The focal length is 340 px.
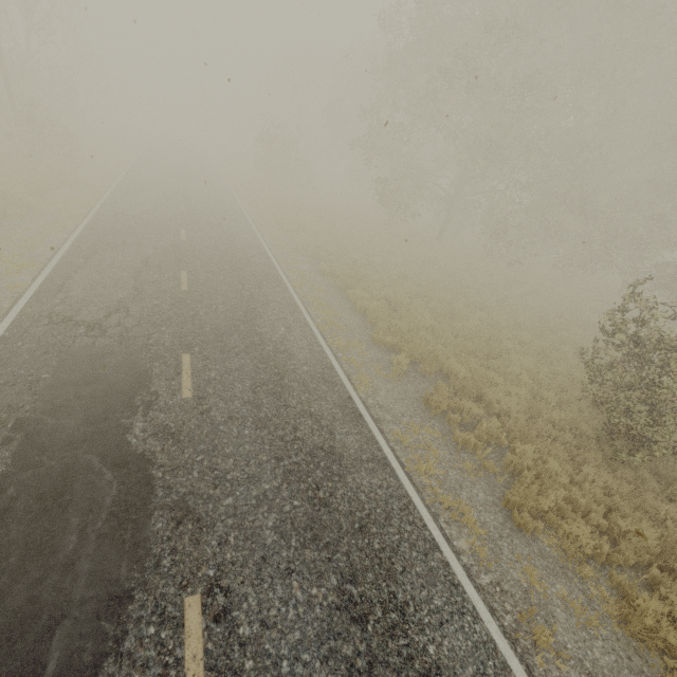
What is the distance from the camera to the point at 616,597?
5.41 metres

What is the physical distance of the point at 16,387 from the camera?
19.8 feet

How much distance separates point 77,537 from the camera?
4234 millimetres

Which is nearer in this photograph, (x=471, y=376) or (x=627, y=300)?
(x=627, y=300)

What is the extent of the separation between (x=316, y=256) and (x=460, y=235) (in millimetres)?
19865

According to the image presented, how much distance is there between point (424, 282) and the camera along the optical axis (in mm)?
16781

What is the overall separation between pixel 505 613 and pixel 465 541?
39.0 inches

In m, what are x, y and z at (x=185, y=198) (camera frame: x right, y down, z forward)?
(-9.28, -8.51, 20.55)

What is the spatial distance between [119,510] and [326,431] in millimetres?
3536

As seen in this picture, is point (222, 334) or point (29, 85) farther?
point (29, 85)

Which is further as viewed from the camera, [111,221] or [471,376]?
[111,221]

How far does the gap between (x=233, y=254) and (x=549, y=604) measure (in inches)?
552

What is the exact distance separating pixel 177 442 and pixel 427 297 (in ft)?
39.8

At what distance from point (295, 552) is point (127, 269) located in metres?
10.2

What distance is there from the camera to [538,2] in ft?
52.0

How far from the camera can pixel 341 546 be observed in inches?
192

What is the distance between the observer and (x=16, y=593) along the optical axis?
3.68 metres

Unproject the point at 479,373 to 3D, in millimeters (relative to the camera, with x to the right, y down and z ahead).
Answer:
(4002, 1004, 9594)

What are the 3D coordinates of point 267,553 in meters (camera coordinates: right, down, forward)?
(-0.96, 2.90, 4.55)

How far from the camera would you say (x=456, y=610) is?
4555mm

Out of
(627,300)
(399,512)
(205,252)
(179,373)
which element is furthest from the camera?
(205,252)

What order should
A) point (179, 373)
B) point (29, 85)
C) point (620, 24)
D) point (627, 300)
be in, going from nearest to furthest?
1. point (179, 373)
2. point (627, 300)
3. point (620, 24)
4. point (29, 85)

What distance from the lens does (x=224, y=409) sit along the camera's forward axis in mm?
6590
